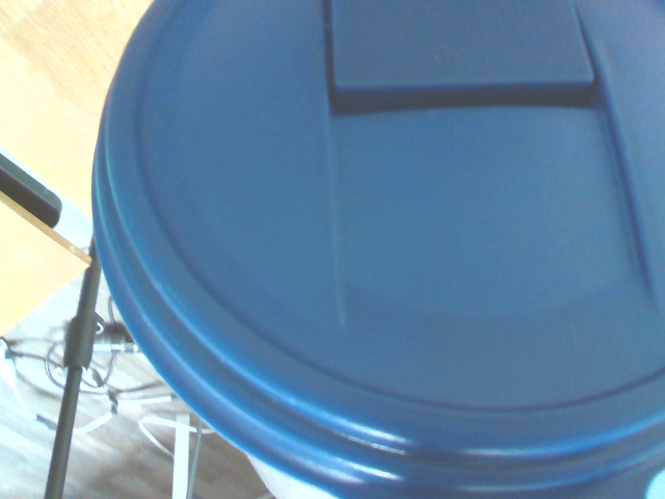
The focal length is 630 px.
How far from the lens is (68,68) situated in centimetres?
35.5

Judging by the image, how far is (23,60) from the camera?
34.8 cm

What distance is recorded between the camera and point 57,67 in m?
0.354

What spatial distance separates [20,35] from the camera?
1.111 feet

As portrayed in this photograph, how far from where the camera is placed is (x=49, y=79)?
357 mm
